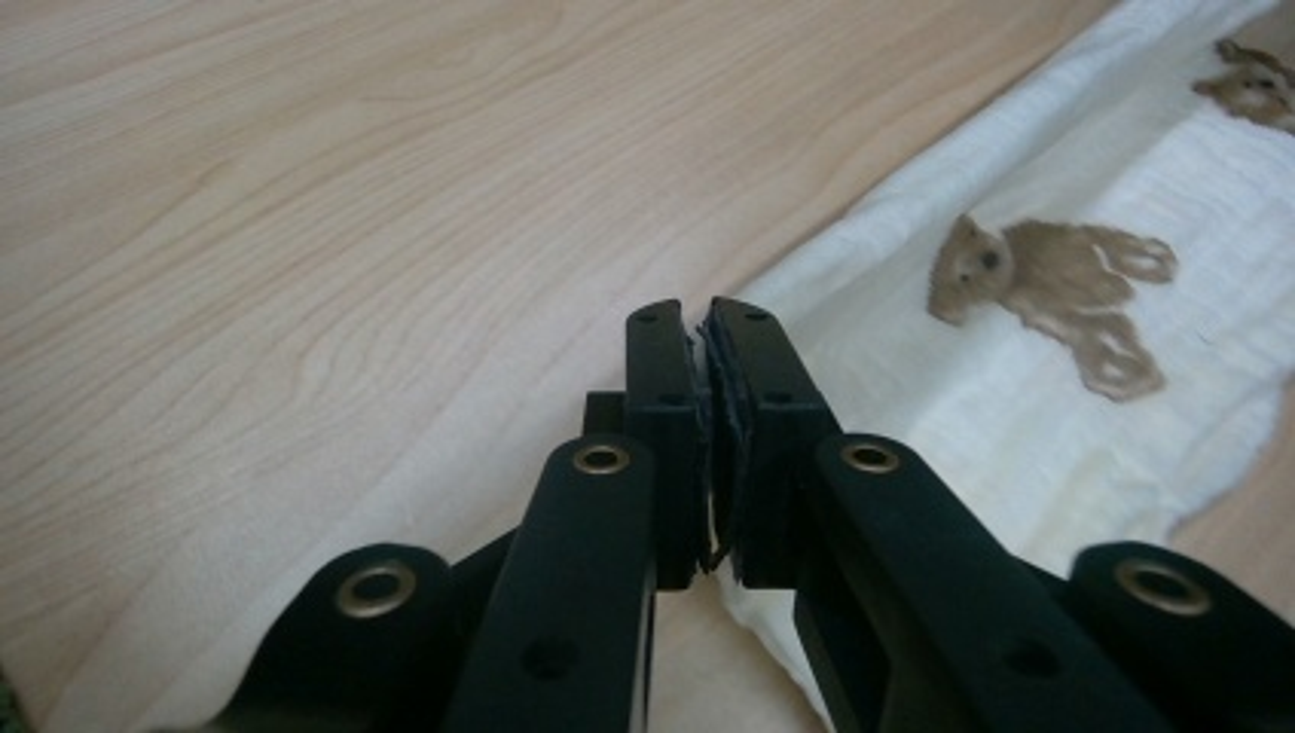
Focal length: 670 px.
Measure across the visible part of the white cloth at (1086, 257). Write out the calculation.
True span ~ 12.6 cm
Endpoints: (978, 117), (1247, 466)
Span in pixels = sqrt((1247 - 978)**2 + (466 - 117)**2) = 441 px
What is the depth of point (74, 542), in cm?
14.4
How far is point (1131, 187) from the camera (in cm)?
21.3
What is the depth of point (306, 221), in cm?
18.7
